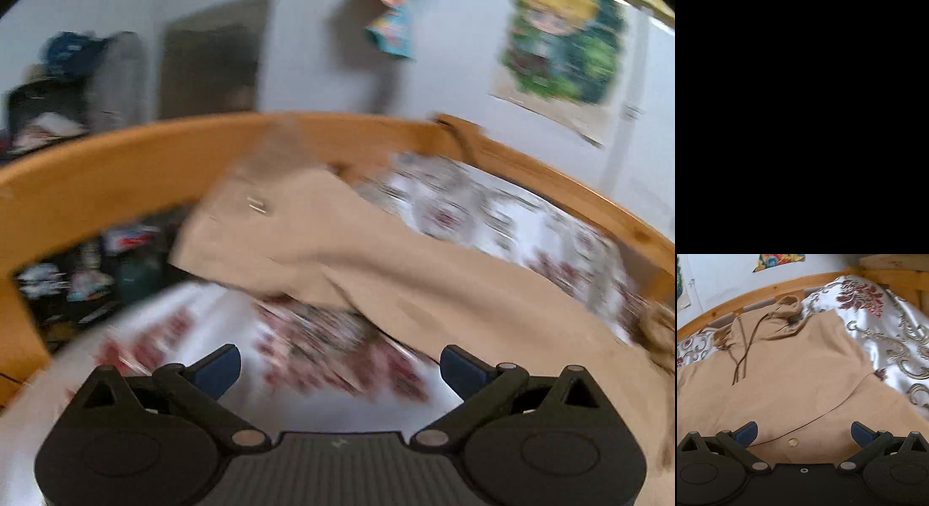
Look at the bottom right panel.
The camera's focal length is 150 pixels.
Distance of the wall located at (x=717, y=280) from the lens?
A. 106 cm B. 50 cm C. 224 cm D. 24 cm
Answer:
B. 50 cm
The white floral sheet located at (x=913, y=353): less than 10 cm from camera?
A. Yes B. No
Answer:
B. No
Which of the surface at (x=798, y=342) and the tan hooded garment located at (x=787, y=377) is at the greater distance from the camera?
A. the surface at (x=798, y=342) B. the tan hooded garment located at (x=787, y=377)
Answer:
A. the surface at (x=798, y=342)
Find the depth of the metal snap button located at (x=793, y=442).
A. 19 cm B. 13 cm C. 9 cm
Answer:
A. 19 cm
